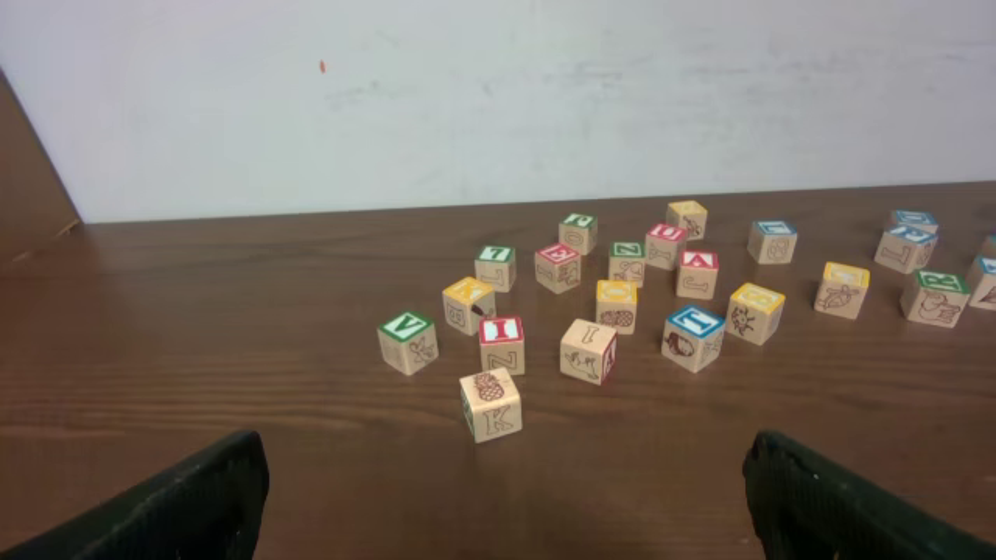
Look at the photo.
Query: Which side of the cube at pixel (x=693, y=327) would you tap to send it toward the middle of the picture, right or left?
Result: right
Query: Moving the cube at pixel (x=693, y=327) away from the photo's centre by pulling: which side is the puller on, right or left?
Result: right
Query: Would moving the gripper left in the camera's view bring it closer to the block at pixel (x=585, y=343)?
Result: no
